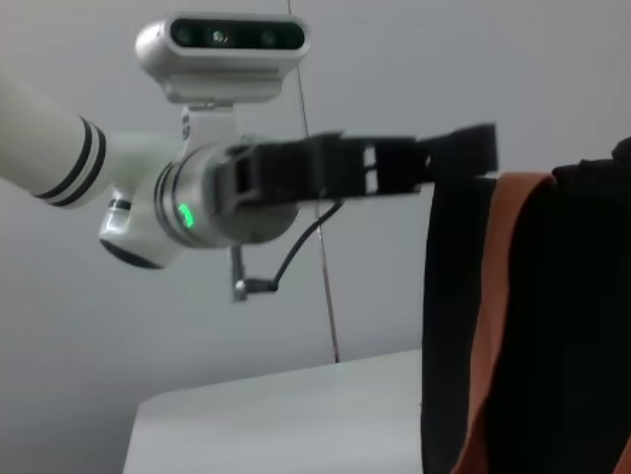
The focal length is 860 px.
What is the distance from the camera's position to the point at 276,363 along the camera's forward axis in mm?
829

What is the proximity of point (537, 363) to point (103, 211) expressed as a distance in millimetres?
535

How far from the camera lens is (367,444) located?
639 millimetres

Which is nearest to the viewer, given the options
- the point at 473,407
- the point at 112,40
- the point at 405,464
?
the point at 473,407

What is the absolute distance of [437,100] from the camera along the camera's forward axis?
0.82m

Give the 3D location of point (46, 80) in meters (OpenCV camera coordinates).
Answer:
(-0.241, -0.140, 0.768)

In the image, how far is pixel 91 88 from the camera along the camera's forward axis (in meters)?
0.77

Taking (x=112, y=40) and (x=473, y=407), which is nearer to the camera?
(x=473, y=407)

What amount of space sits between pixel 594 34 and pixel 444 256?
0.54 metres

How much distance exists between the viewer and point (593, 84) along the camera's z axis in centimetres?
84.1

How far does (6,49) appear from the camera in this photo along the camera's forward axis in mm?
760

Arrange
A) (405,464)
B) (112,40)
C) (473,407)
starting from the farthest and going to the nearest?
(112,40) → (405,464) → (473,407)

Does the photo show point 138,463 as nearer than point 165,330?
Yes

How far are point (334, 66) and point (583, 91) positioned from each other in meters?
0.24

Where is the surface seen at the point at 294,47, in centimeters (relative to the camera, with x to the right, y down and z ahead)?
(-1.1, -10.3, 47.0)

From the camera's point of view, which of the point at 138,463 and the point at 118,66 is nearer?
the point at 138,463

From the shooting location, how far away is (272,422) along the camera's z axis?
0.71 meters

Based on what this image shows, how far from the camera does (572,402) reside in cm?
33.2

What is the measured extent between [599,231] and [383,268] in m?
0.52

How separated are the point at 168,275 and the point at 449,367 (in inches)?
18.22

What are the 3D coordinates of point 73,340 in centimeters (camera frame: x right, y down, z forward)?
(-22.6, 9.7, 80.0)

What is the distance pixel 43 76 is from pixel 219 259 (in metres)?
0.23

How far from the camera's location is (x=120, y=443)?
2.686 ft
